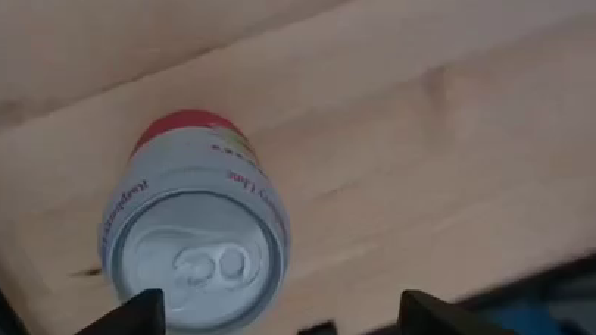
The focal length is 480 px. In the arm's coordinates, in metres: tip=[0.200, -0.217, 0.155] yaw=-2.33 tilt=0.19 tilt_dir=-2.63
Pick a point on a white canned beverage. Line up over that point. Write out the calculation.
White canned beverage: at (194, 235)
Going straight down, the gripper lands at: (259, 252)
Gap right in the image: about -0.019 m
Gap up in the image: about 0.007 m
Image right, in the arm's axes = (cos(yaw), sin(yaw)) = (cos(-2.33), sin(-2.33)) = (-0.688, -0.725)
Image up, in the arm's axes = (-sin(yaw), cos(yaw)) = (0.725, -0.688)
Move = gap right * image right + gap up * image up = -0.019 * (-0.688, -0.725) + 0.007 * (0.725, -0.688) = (0.018, 0.009) m
Target = tip + move = (0.200, -0.217) + (0.018, 0.009) = (0.218, -0.208) m
Length of the move = sqrt(0.018^2 + 0.009^2) = 0.02012 m
Lined up to begin with (within 0.02 m)? 0.02012 >= 0.02, so no
